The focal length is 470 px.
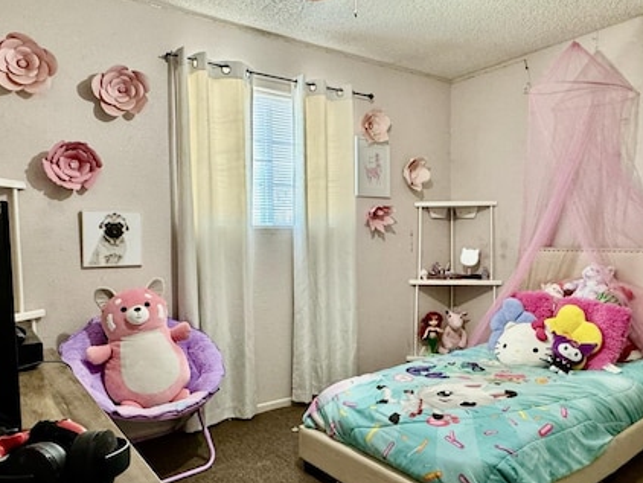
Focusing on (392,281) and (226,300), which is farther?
(392,281)

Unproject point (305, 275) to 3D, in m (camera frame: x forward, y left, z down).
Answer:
(3.28, 0.11, 0.24)

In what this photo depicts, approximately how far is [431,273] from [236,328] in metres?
1.79

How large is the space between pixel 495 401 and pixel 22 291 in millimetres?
2346

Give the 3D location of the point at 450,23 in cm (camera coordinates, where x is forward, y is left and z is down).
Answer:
(310, -85, -142)

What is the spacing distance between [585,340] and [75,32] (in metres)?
3.25

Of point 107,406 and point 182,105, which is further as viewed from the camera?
point 182,105

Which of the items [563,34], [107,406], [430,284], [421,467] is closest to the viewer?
[421,467]

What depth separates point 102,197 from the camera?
2.69 meters

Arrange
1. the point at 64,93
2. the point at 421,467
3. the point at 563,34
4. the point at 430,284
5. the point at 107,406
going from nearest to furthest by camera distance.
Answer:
the point at 421,467 → the point at 107,406 → the point at 64,93 → the point at 563,34 → the point at 430,284

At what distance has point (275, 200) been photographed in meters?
3.30

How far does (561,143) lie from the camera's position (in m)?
3.03

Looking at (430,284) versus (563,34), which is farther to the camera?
(430,284)

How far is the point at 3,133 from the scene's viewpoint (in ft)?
7.98

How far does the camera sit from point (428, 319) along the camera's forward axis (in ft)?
12.9

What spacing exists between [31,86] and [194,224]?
1.05 meters

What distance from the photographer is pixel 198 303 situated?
2.89 meters

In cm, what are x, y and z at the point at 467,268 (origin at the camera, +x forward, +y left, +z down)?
(392, -124, 24)

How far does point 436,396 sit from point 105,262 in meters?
1.93

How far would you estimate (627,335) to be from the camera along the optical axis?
261 cm

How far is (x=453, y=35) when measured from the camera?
10.8ft

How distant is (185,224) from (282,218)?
0.74 metres

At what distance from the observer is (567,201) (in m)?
3.06
